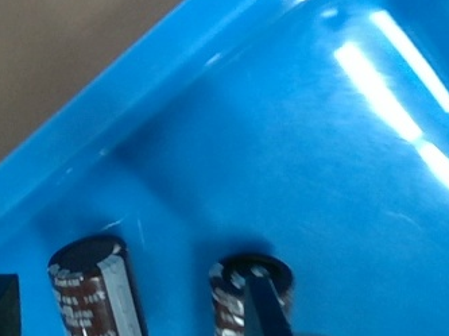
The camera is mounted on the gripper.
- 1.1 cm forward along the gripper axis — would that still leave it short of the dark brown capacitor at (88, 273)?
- Yes.
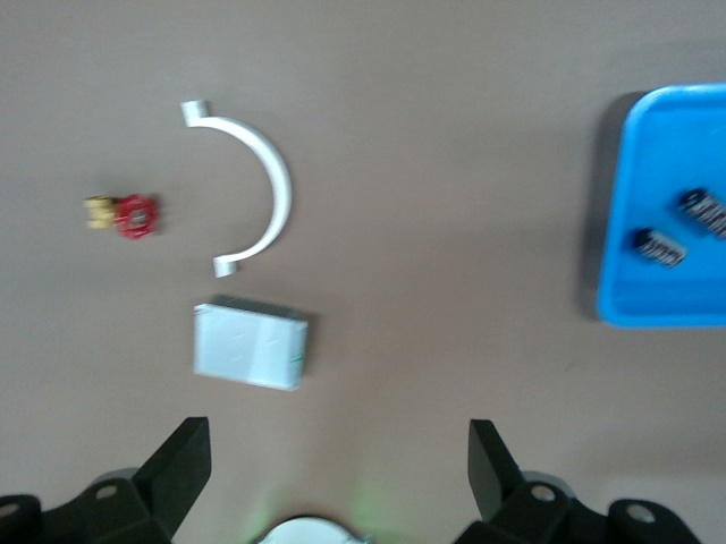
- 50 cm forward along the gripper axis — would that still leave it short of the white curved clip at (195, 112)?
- No.
